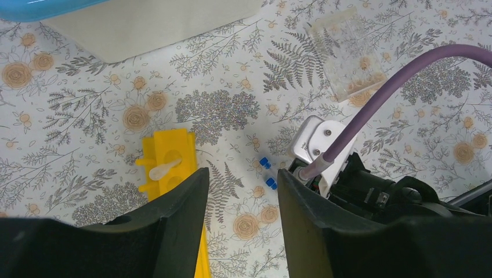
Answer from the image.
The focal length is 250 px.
How far should the end effector advance along its axis to be level with the blue lid seen at (22, 14)?
A) 215 millimeters B) 78 millimeters C) 129 millimeters
=> C
Do I correct left or right to get aligned with the blue lid seen at (22, 14)?
A) right B) left
=> B
